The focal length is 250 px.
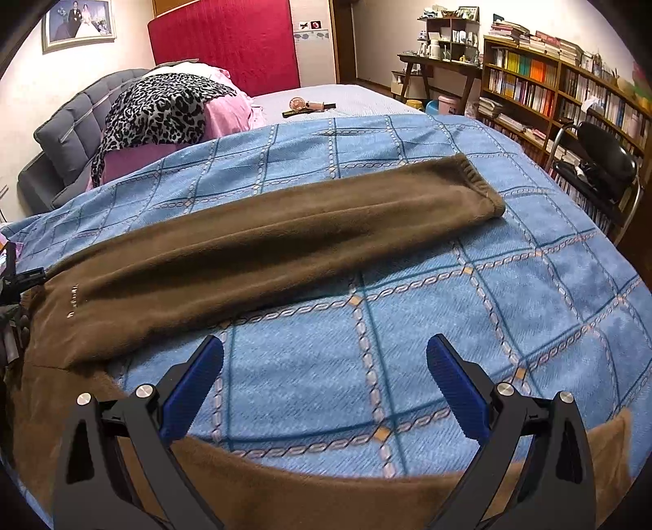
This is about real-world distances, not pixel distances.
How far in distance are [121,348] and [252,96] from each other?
332.1cm

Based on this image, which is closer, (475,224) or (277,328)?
(277,328)

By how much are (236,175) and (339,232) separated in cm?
26.4

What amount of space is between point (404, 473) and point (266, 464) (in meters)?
0.103

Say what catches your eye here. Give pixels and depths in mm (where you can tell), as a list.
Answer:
- office chair (603, 159)
- blue patterned bedspread (408, 347): 200 mm
- cuff (481, 179): 313 mm

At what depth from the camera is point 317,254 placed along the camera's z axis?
0.868ft

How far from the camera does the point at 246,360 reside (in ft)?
0.675

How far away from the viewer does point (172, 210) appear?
0.381 m

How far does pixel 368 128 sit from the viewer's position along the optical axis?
1.569 feet

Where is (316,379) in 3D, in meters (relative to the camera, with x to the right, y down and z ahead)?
(-0.006, 0.092, 0.190)

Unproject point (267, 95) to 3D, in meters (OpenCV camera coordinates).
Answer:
(-0.558, -1.687, 2.003)

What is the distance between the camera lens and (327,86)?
2037 millimetres

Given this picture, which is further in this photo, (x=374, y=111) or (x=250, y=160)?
(x=374, y=111)

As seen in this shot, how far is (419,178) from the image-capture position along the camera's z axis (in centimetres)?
35.5

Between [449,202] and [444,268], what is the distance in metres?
0.109

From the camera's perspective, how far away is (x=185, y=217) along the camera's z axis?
346 mm

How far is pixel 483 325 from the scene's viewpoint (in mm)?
198

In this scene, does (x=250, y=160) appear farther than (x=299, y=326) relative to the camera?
Yes
